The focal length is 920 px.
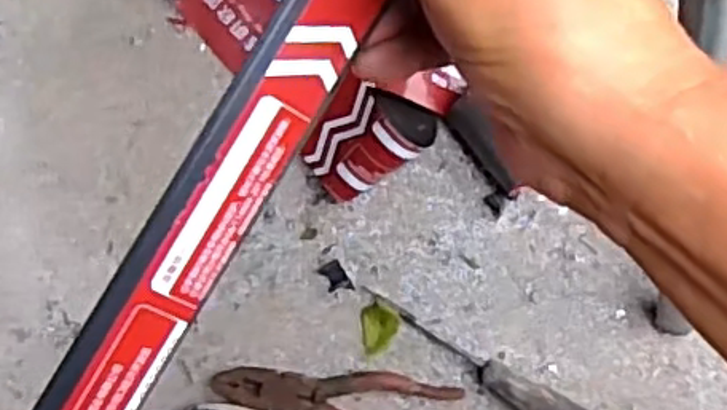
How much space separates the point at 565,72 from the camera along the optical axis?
241 millimetres

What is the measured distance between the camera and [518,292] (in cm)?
66.4

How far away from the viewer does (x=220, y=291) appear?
0.664 meters

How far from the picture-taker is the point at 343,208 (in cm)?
66.5

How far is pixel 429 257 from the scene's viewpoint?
0.664 meters

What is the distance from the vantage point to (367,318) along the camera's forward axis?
665 mm

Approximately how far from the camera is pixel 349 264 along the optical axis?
66.7 centimetres

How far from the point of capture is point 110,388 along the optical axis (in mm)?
298

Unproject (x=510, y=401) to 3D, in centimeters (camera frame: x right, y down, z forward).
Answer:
(9.9, 13.4, 64.6)

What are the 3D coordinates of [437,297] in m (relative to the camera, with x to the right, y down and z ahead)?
(0.051, 0.065, 0.665)

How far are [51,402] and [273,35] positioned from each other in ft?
0.451

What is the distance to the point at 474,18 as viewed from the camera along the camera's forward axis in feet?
0.813

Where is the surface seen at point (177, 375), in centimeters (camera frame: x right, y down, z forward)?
(-13.7, 12.5, 67.0)

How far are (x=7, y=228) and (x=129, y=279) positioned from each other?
1.476 feet
